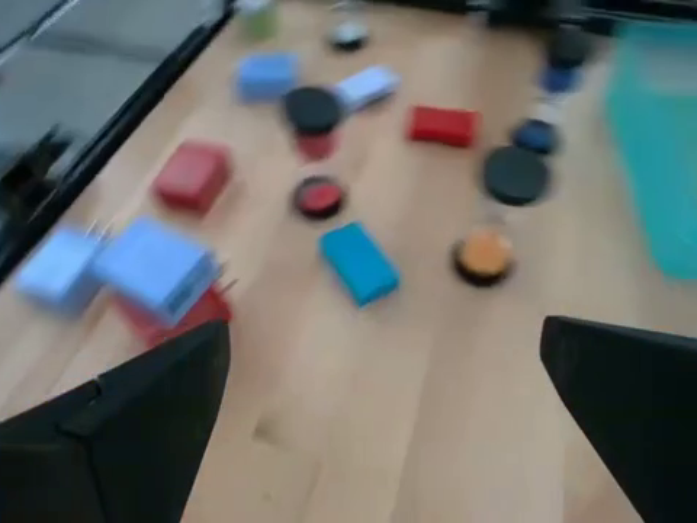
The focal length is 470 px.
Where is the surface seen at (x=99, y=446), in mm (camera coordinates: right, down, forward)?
(-32, 24, 61)

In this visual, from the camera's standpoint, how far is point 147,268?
270 millimetres

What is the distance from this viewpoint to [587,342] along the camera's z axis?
0.090 meters

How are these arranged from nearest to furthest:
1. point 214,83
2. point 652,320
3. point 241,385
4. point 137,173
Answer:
point 241,385 < point 652,320 < point 137,173 < point 214,83

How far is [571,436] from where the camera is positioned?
0.960 ft

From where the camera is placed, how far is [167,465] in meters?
0.078

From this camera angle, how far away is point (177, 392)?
8.2 cm

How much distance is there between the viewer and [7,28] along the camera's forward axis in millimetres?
1937

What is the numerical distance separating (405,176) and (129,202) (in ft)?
0.802

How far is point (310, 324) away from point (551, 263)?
7.57 inches

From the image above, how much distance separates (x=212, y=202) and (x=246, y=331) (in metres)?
0.130

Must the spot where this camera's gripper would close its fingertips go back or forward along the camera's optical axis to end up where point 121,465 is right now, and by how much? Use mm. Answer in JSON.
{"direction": "back", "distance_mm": 44}

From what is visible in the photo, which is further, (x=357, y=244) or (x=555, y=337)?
(x=357, y=244)

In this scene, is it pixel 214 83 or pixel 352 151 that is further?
pixel 214 83

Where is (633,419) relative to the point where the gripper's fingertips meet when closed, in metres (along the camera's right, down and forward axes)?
(0.038, 0.008, -0.030)

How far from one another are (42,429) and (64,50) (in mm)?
2487

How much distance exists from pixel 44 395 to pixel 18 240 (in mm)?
144

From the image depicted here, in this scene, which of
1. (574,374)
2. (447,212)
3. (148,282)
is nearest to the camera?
(574,374)

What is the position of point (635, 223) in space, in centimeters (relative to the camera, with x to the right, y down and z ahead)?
(23.7, -3.2, 38.8)

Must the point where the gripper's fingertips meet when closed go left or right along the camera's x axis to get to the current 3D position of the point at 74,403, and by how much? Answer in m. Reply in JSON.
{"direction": "left", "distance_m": 0.050}

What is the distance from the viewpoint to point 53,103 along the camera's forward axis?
1.816 meters

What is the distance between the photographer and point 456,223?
1.285ft

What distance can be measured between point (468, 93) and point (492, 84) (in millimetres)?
33

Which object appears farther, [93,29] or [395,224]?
[93,29]

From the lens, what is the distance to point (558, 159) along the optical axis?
434mm

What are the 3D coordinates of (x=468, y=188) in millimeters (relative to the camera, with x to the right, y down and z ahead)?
(105, -64, 414)

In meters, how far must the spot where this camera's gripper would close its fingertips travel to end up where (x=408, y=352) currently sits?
0.225
